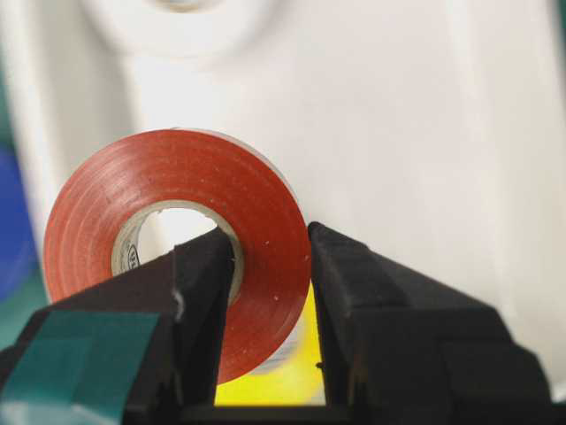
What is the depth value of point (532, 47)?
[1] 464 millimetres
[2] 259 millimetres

[2] 259 millimetres

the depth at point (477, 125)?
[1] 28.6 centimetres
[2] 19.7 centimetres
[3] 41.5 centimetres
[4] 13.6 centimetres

[1] 28.6 centimetres

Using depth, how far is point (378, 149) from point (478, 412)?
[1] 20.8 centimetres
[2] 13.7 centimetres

[1] 20.8 centimetres

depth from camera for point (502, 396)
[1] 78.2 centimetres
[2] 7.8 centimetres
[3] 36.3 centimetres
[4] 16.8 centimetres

[2] 7.8 centimetres

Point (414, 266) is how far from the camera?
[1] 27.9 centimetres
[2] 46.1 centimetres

[1] 27.9 centimetres

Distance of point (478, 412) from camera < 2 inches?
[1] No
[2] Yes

[1] No

